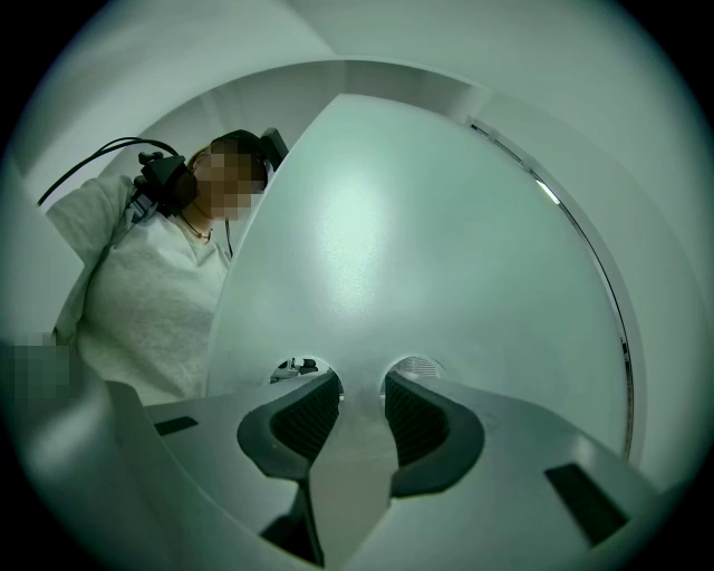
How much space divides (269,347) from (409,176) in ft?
0.583

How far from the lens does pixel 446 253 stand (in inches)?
4.60

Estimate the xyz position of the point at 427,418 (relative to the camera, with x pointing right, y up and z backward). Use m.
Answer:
(0.031, -0.060, -0.061)

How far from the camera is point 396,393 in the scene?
0.089m

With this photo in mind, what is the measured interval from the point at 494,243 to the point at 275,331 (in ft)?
0.617

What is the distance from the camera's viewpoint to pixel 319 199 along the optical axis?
12.6 centimetres

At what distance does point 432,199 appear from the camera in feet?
0.404

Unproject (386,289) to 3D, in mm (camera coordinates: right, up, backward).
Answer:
(19, -3, -114)

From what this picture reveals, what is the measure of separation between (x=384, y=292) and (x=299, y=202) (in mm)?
100

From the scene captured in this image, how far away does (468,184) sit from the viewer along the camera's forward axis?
0.126 meters

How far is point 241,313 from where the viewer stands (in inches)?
4.52

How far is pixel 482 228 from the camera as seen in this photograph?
11.9 centimetres

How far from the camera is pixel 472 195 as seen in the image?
124 millimetres

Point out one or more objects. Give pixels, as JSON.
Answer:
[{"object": "pale handle", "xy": [360, 363]}]

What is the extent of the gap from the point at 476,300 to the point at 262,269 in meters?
0.165
